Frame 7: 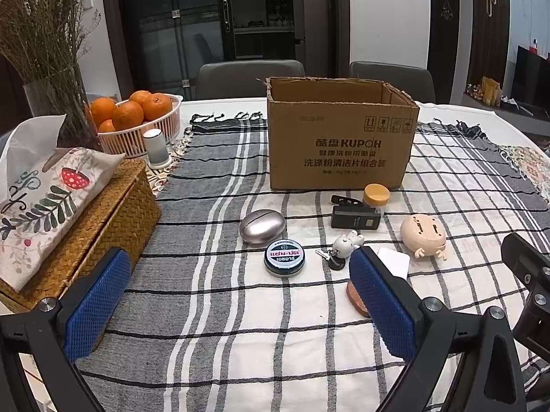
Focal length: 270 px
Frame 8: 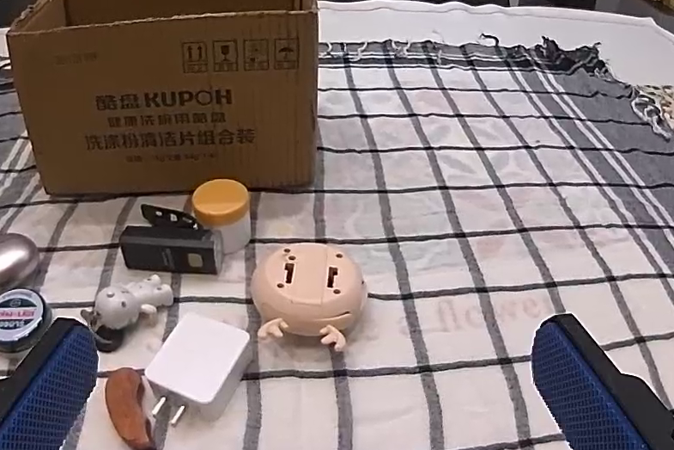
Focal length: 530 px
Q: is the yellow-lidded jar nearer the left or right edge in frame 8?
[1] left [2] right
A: 1
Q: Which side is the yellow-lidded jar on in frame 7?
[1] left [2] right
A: 2
